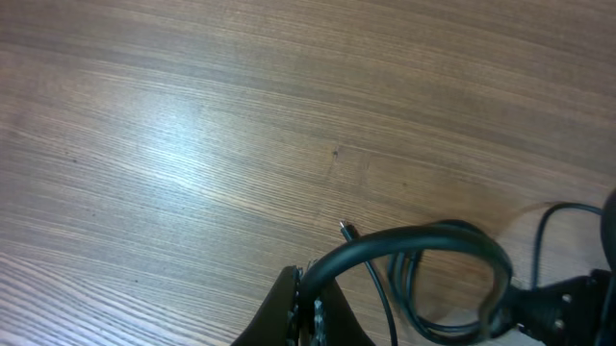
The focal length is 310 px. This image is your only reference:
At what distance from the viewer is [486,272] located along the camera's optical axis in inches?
12.93

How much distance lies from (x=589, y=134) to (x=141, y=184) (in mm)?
511

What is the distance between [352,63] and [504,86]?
0.592 ft

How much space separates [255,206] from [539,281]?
1.027 feet

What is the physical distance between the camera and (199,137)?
1.171 ft

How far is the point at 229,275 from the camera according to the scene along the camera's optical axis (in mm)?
331

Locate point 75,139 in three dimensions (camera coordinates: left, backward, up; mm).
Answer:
(270, -358, 40)

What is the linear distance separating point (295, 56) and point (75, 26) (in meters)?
0.277

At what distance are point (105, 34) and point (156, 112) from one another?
12.6 centimetres

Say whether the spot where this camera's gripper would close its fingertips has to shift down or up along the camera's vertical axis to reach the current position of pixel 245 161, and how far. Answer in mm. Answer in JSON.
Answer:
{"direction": "up", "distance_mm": 47}

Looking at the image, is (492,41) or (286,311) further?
(492,41)

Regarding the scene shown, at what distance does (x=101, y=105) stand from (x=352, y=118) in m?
0.295

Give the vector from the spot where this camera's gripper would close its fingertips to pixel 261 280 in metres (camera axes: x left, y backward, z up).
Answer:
(0.049, -0.235, -0.079)

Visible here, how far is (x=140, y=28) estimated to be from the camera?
0.382m

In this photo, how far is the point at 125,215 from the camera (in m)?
0.343

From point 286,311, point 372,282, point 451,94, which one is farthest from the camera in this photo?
point 451,94

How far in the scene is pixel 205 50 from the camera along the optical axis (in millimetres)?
375

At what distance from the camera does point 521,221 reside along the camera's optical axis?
337 mm

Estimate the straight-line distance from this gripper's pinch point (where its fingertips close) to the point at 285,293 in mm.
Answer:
22

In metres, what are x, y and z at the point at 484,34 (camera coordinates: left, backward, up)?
(-0.213, -0.375, 0.170)

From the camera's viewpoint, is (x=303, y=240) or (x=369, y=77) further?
(x=369, y=77)

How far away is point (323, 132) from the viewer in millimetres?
356

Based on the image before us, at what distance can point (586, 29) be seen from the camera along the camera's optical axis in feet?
1.228

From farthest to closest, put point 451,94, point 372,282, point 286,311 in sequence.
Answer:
point 451,94 → point 372,282 → point 286,311

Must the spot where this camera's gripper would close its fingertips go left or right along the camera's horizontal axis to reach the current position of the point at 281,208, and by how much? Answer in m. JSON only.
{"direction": "left", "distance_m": 0.029}

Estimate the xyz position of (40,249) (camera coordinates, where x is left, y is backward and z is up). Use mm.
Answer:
(293, -338, -83)

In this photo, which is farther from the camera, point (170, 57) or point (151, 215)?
point (170, 57)
